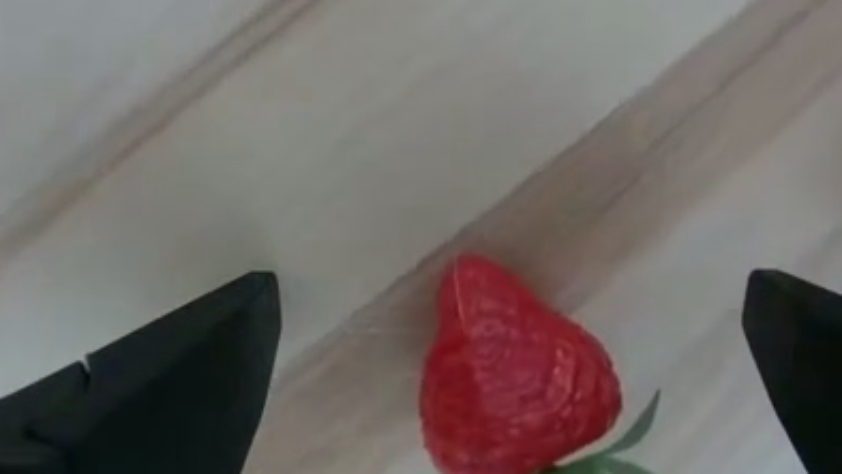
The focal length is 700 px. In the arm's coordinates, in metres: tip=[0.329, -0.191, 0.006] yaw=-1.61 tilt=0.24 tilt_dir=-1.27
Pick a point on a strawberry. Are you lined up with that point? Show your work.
Strawberry: at (508, 372)
Where the gripper would land: (519, 307)
Offset right in the image ≈ -0.005 m
Offset up in the image ≈ -0.004 m
Image right, in the arm's axes = (cos(yaw), sin(yaw)) = (cos(-1.61), sin(-1.61)) = (-0.039, -0.999)
Image up, in the arm's axes = (-sin(yaw), cos(yaw)) = (0.999, -0.039)
Move = offset right · image right + offset up · image up = -0.005 · (-0.039, -0.999) + (-0.004) · (0.999, -0.039) = (-0.004, 0.005) m
Target = tip + move = (0.329, -0.191) + (-0.004, 0.005) = (0.325, -0.186) m
Length of the move = √((-0.004)² + 0.005²) = 0.006 m
Lined up (within 0.02 m)? 0.006 < 0.02, so yes
